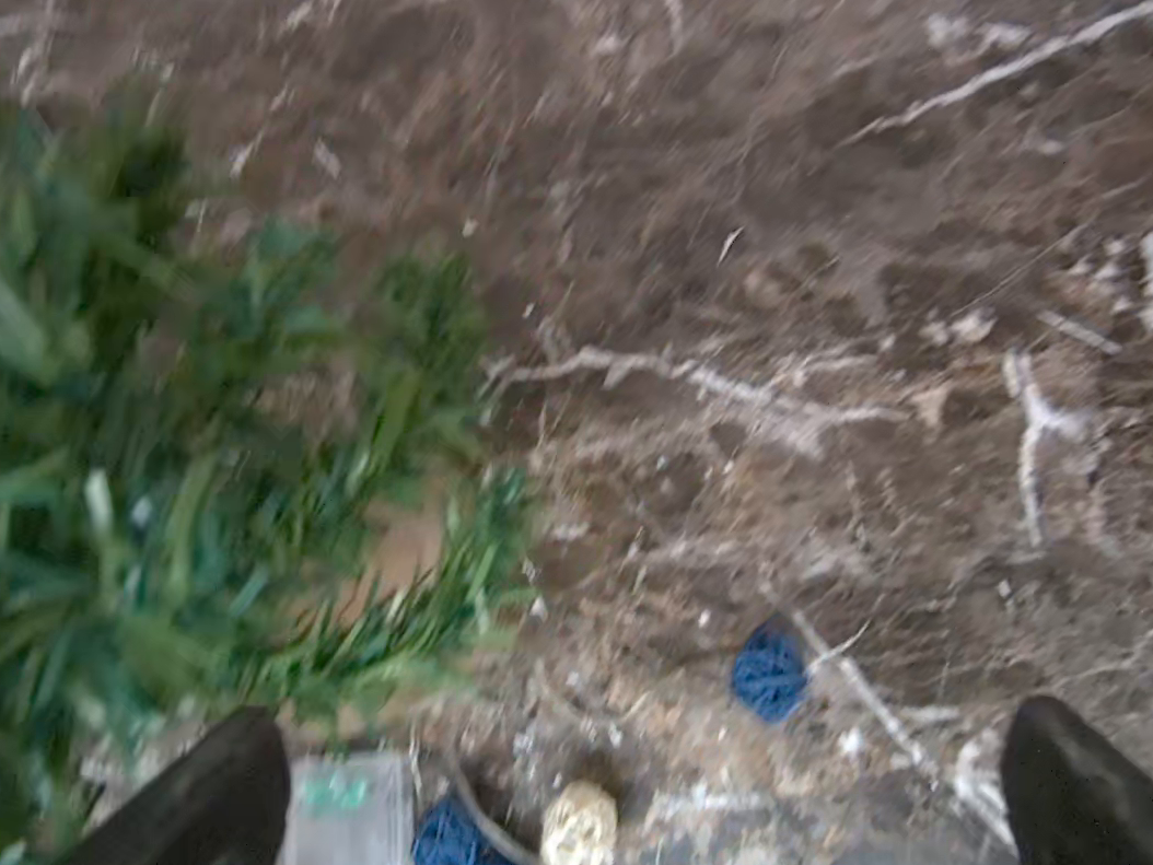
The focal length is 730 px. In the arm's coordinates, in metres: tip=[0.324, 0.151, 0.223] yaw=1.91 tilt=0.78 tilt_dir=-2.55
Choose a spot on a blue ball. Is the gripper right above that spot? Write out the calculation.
Blue ball: at (769, 680)
Going straight down, the gripper lands at: (780, 618)
Gap right in the image ≈ -0.003 m
Gap up in the image ≈ -0.017 m
Image right, in the arm's axes = (cos(yaw), sin(yaw)) = (cos(1.91), sin(1.91)) = (-0.333, 0.943)
Image up, in the arm's axes = (-sin(yaw), cos(yaw)) = (-0.943, -0.333)
Move = gap right × image right + gap up × image up = -0.003 × (-0.333, 0.943) + (-0.017) × (-0.943, -0.333) = (0.017, 0.003) m
Goal = tip + move = (0.324, 0.151) + (0.017, 0.003) = (0.341, 0.154) m
Length of the move = √(0.017² + 0.003²) = 0.017 m
Lined up (within 0.02 m)? 0.017 < 0.02, so yes
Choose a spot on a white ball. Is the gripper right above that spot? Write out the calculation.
White ball: at (579, 831)
Going straight down, the gripper lands at: (780, 618)
Gap right in the image ≈ -0.077 m
Gap up in the image ≈ -0.070 m
Image right, in the arm's axes = (cos(yaw), sin(yaw)) = (cos(1.91), sin(1.91)) = (-0.333, 0.943)
Image up, in the arm's axes = (-sin(yaw), cos(yaw)) = (-0.943, -0.333)
Move = gap right × image right + gap up × image up = -0.077 × (-0.333, 0.943) + (-0.070) × (-0.943, -0.333) = (0.092, -0.049) m
Goal = tip + move = (0.324, 0.151) + (0.092, -0.049) = (0.416, 0.102) m
Length of the move = √(0.092² + (-0.049)²) = 0.104 m
Lined up (within 0.02 m)? 0.104 ≥ 0.02, so no
